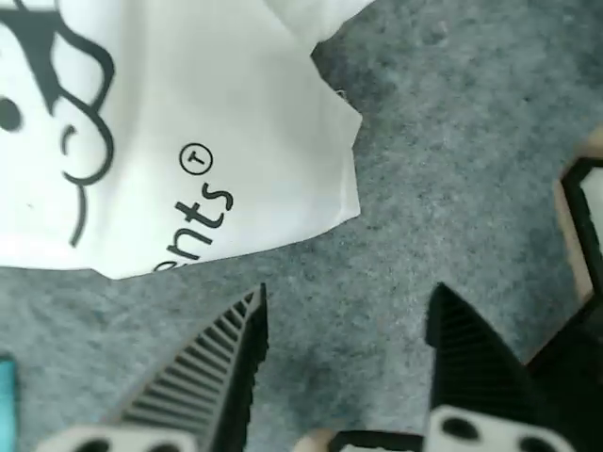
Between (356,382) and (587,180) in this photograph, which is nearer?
(587,180)

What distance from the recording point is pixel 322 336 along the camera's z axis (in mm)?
207

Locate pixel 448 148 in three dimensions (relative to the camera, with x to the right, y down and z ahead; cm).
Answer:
(6.5, -3.4, 18.6)

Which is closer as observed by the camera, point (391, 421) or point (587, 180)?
point (587, 180)

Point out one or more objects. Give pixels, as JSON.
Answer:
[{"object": "white shirt", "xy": [189, 141]}]

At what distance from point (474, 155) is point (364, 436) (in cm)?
14.6

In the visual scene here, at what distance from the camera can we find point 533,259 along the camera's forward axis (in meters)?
0.20

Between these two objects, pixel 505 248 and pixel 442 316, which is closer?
pixel 442 316

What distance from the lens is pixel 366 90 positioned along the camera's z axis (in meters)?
0.18

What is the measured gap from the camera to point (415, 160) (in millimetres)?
187

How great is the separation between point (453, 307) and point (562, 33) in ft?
0.45

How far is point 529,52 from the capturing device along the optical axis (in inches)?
6.94

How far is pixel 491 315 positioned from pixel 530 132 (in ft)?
0.28

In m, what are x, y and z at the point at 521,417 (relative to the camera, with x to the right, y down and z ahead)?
(0.040, 0.034, 0.077)

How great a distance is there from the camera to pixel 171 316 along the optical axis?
20.6 centimetres

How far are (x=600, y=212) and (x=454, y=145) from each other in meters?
0.07

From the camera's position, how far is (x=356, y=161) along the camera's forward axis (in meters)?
0.19

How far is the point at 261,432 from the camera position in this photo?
220 millimetres
